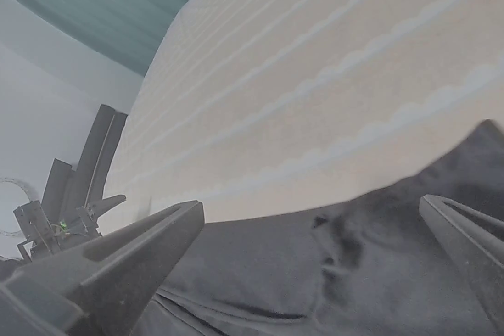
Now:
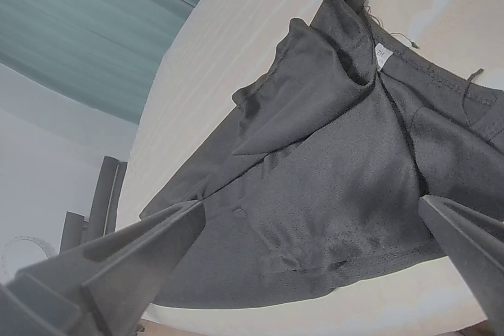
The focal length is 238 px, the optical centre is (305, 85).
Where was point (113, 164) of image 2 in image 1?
[109, 113]
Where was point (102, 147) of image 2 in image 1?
[100, 94]
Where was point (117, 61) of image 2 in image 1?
[128, 6]
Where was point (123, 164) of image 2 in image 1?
[120, 115]
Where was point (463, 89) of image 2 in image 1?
out of view
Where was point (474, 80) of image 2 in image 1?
out of view
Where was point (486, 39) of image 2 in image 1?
out of view
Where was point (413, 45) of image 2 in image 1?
out of view
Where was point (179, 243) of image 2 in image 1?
on the gripper
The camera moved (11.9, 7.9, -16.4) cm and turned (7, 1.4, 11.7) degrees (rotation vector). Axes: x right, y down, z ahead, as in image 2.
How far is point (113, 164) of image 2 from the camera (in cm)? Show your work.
Match in image 1: (109, 113)
Lens distortion: too large to triangulate
Depth: about 191.2 cm
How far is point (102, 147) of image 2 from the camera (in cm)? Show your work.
Match in image 1: (100, 94)
Lens distortion: too large to triangulate
Depth: about 189.8 cm
